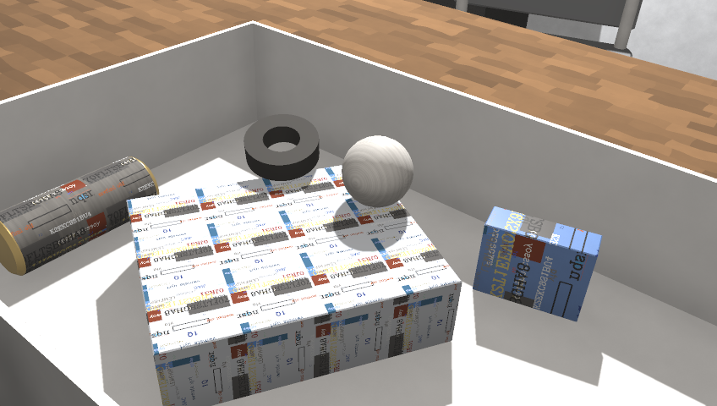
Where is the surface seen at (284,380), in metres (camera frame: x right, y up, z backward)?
(-0.050, -0.120, -0.443)

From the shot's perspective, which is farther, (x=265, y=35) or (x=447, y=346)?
(x=265, y=35)

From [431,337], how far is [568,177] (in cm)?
18.2

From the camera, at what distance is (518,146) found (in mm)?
560

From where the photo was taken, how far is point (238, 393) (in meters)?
0.43

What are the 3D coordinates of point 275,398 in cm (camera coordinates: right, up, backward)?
(-5.6, -13.1, -43.8)

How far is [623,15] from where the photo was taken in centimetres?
146.6

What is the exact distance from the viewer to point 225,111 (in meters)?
0.72

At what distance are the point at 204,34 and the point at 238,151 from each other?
0.38 metres

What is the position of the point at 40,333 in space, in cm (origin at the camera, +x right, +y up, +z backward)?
(-23.3, -9.5, -47.7)

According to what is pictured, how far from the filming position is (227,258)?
465 millimetres

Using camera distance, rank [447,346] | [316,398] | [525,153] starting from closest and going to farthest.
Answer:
[316,398], [447,346], [525,153]

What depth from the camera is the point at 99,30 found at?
1.00 metres

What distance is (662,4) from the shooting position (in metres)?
2.33

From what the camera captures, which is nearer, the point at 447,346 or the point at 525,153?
the point at 447,346

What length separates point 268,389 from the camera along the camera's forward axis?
442 mm

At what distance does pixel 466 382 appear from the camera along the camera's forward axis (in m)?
0.46

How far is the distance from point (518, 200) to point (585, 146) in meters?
0.08

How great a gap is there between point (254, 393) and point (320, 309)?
75 millimetres

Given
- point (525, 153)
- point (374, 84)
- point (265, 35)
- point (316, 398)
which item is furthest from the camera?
point (265, 35)

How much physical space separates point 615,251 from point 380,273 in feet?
0.71

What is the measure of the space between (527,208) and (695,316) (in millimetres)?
159

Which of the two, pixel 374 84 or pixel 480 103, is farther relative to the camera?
pixel 374 84
